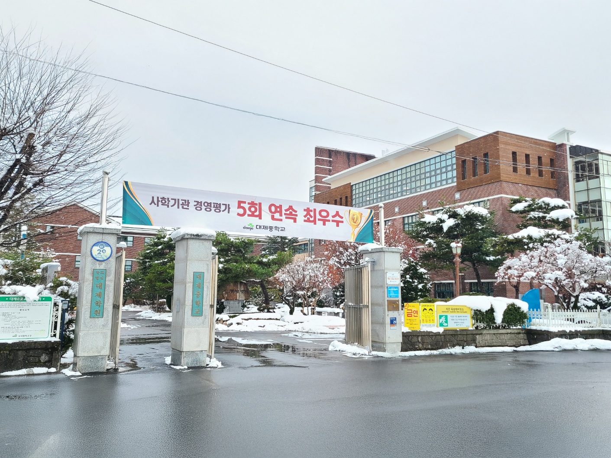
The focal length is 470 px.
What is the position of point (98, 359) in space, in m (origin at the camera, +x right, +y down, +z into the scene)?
(-4.53, 2.86, 10.30)

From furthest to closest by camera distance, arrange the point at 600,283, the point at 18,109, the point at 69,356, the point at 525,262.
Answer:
1. the point at 600,283
2. the point at 525,262
3. the point at 69,356
4. the point at 18,109

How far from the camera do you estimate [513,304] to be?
17.4 metres

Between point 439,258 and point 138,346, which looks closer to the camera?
point 138,346

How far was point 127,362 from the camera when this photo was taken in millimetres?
11758

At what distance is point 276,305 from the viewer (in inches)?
1790

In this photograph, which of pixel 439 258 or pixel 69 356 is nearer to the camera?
pixel 69 356

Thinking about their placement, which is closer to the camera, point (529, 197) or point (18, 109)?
point (18, 109)

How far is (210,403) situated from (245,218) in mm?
6193

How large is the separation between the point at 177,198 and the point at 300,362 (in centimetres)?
529

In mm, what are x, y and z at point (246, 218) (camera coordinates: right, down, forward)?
(-1604, -287, 12734)

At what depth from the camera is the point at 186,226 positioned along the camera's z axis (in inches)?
470

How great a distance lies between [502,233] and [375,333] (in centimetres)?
2313

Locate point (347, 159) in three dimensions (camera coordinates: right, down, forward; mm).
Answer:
(6549, -10836, 73438)

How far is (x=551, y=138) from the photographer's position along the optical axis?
41625 millimetres

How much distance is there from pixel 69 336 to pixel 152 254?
98.0ft

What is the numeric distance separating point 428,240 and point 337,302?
10.9 metres

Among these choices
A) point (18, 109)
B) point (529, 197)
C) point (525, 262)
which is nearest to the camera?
point (18, 109)

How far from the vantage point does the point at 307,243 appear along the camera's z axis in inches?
2564

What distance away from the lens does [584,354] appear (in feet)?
49.5

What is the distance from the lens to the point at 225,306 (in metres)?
40.1

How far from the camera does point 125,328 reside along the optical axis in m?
24.5

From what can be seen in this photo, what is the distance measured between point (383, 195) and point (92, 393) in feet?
143
